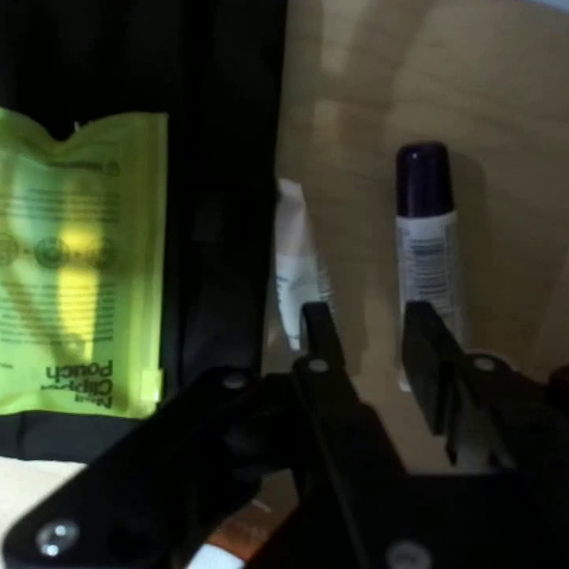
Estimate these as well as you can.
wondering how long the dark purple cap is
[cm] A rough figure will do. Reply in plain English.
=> It's about 2 cm long.
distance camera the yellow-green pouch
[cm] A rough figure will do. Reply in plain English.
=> Estimated at 17 cm.
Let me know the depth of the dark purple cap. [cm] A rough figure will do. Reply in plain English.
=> I'd say 18 cm.
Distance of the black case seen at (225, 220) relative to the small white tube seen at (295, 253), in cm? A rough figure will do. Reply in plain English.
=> Close to 3 cm.
